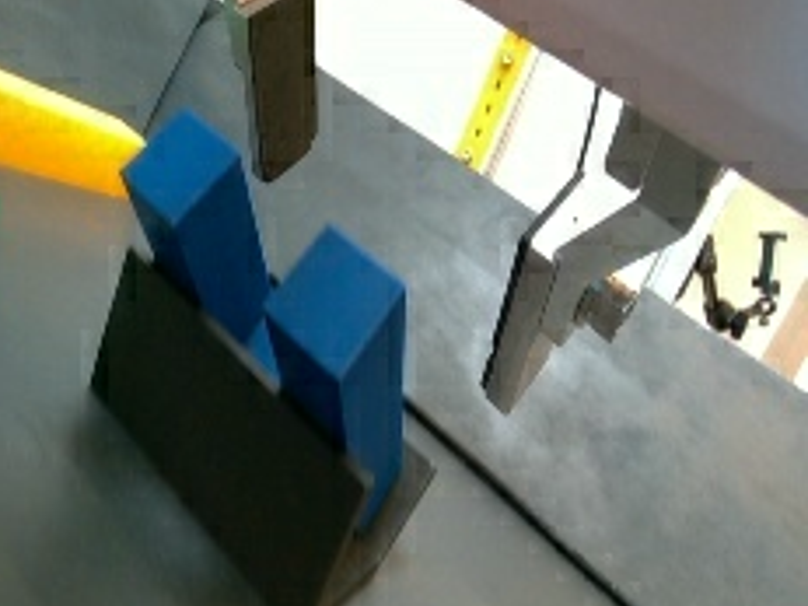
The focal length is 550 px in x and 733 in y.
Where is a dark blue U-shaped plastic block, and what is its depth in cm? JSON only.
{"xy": [337, 324], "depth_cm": 15.3}
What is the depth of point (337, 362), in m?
0.149
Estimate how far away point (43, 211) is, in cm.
33.1
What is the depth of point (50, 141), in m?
0.370
